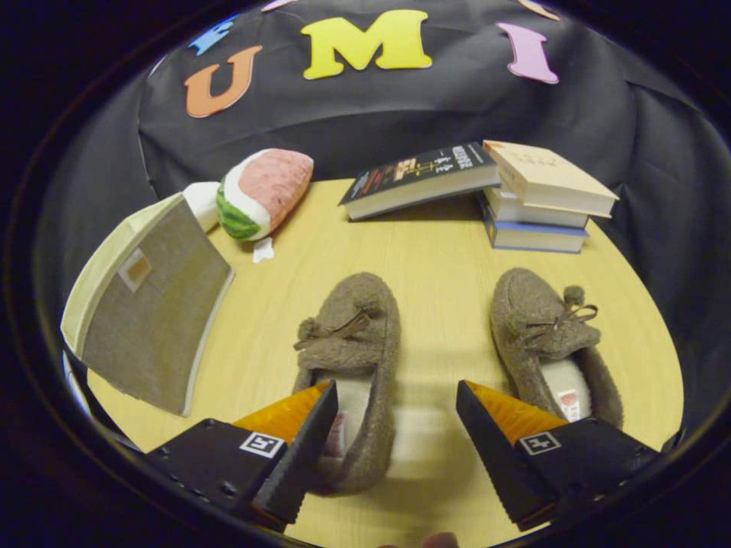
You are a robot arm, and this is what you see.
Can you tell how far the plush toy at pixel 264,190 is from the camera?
37.2 centimetres

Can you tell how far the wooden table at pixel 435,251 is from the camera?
33.1 centimetres

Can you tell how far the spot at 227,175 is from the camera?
36.2 centimetres

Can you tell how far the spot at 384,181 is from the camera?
40.0 centimetres

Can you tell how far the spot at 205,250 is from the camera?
28.2 centimetres

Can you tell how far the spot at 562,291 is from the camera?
23.3 centimetres

